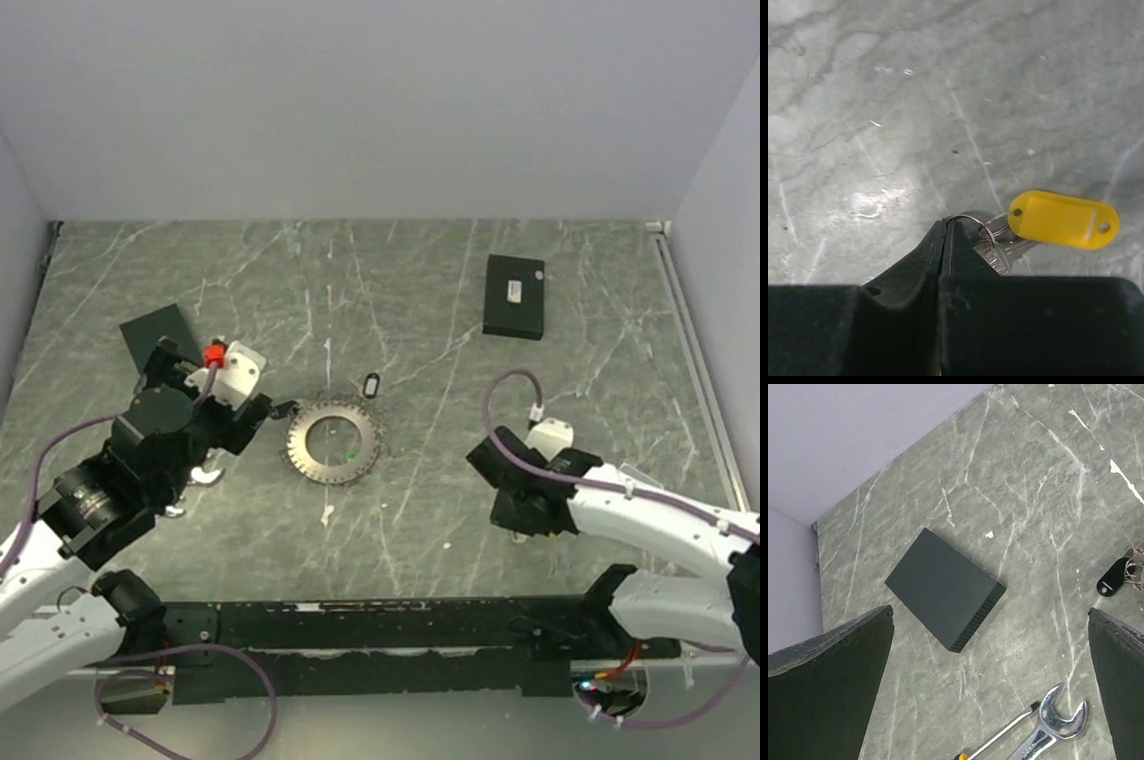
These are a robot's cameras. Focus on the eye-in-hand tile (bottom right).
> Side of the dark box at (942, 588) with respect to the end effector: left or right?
Left.
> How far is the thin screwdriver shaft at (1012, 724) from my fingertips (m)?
Roughly 0.249 meters.
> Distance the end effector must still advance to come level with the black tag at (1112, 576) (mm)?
Roughly 146 millimeters.
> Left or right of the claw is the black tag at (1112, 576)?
Right.
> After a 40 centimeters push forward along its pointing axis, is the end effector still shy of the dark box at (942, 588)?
No.
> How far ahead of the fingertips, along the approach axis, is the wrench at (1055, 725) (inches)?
Roughly 0.5 inches.
